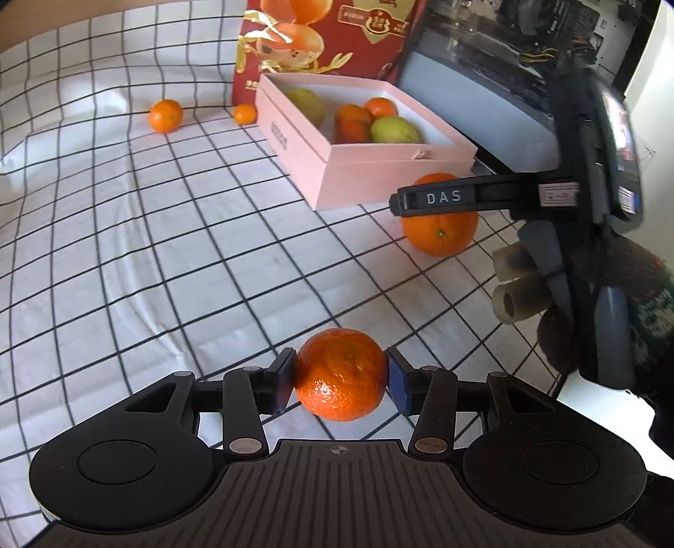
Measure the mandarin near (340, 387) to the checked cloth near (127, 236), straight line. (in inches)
About 8.3 inches.

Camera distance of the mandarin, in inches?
About 4.8 inches.

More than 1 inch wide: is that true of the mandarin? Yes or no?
Yes.

